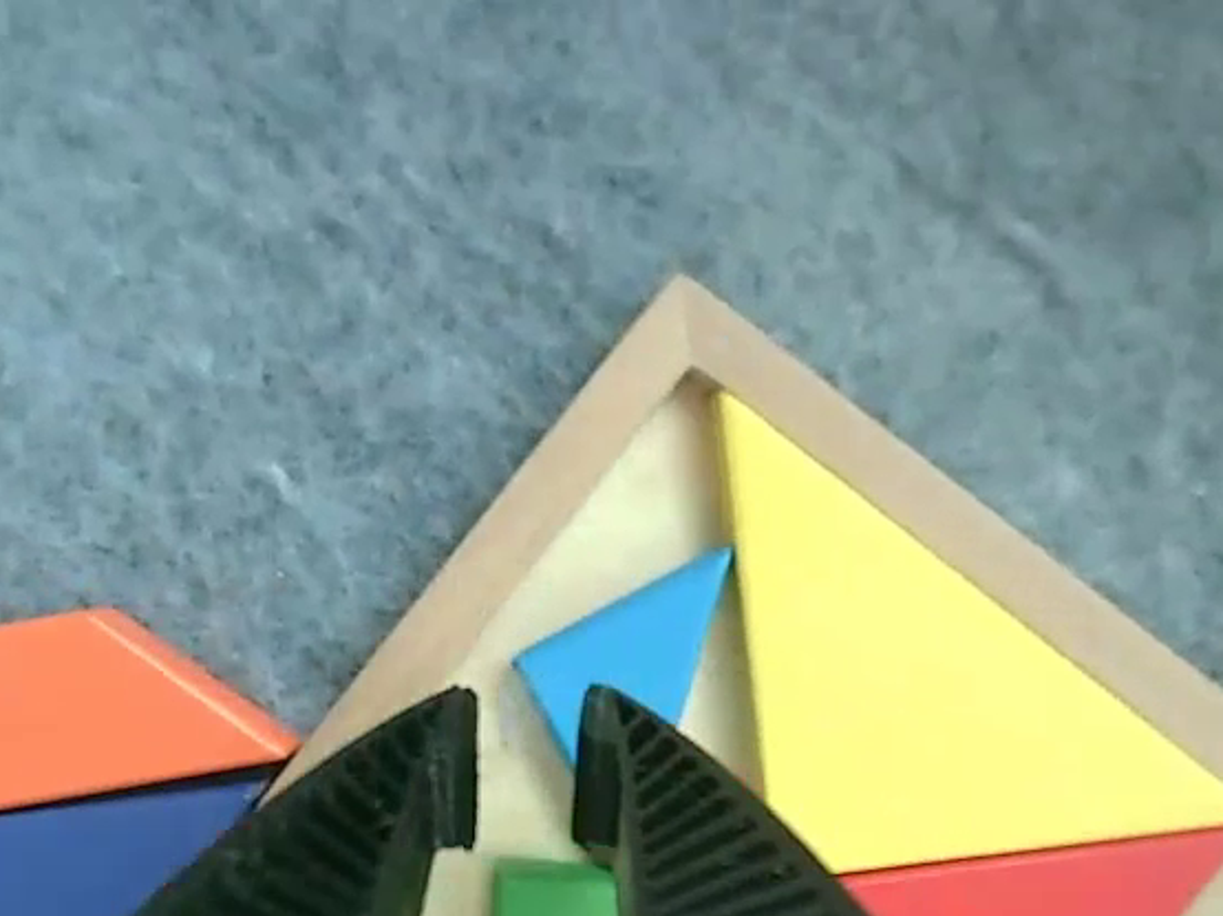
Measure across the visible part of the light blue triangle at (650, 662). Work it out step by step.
Real size ~ 1.9 cm
Edges: (617, 602), (681, 720)
Size in pixels = sqrt((681 - 617)**2 + (720 - 602)**2) = 134 px
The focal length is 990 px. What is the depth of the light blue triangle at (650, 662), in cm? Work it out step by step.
Distance = focal length * real size / size in pixels = 990 * 1.9 / 134 = 14.0 cm
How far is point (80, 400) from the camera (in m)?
0.146
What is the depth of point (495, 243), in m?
0.147
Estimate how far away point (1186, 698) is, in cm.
13.9
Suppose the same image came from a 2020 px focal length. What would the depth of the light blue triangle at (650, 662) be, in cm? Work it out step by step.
Distance = focal length * real size / size in pixels = 2020 * 1.9 / 134 = 28.6 cm
